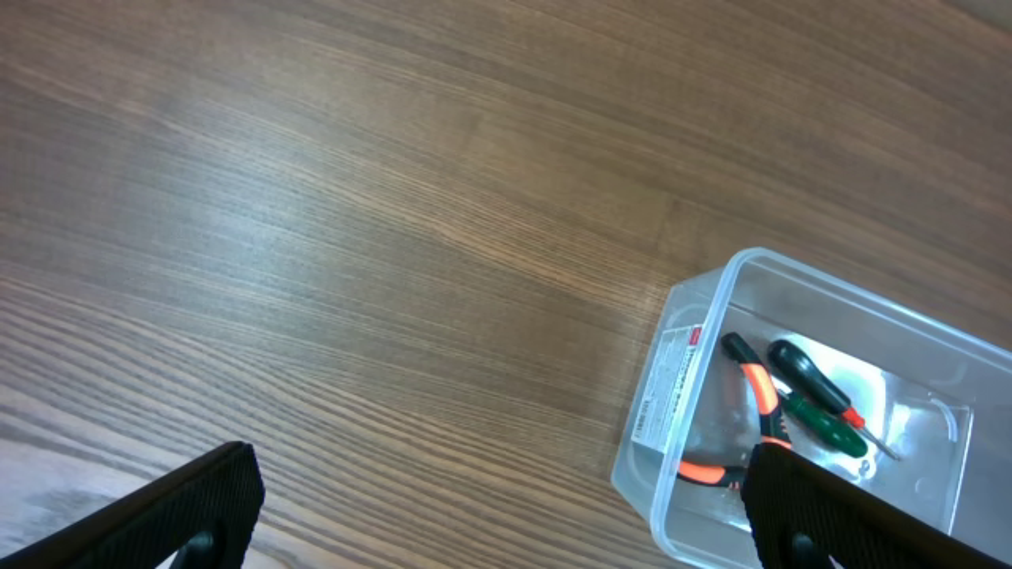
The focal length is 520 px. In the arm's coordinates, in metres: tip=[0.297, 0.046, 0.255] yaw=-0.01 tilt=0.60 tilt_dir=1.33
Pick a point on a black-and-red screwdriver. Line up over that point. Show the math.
Black-and-red screwdriver: pixel (802, 376)
Going straight down, the gripper lands at: (444, 381)
Offset right in the image: about 0.265 m
Offset up in the image: about 0.004 m
Image right, in the arm's axes = (cos(yaw), sin(yaw)) = (cos(-0.01), sin(-0.01)) = (1.000, -0.010)
Image up, in the arm's axes = (-sin(yaw), cos(yaw)) = (0.010, 1.000)
Move = offset right * image right + offset up * image up = 0.265 * (1.000, -0.010) + 0.004 * (0.010, 1.000) = (0.265, 0.001) m
Target = tip + move = (0.297, 0.046) + (0.265, 0.001) = (0.562, 0.047) m
Distance to move = sqrt(0.265^2 + 0.001^2) = 0.265 m
Lined up before the move (within 0.02 m)? 0.265 >= 0.02, so no
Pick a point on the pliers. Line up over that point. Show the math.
Pliers: pixel (725, 476)
Going straight down, the gripper lands at: (444, 381)
Offset right in the image: about 0.201 m
Offset up in the image: about -0.067 m
Image right, in the arm's axes = (cos(yaw), sin(yaw)) = (cos(-0.01), sin(-0.01)) = (1.000, -0.010)
Image up, in the arm's axes = (-sin(yaw), cos(yaw)) = (0.010, 1.000)
Move = offset right * image right + offset up * image up = 0.201 * (1.000, -0.010) + (-0.067) * (0.010, 1.000) = (0.200, -0.069) m
Target = tip + move = (0.297, 0.046) + (0.200, -0.069) = (0.497, -0.023) m
Distance to move = sqrt(0.200^2 + (-0.069)^2) = 0.212 m
Lined up before the move (within 0.02 m)? 0.212 >= 0.02, so no
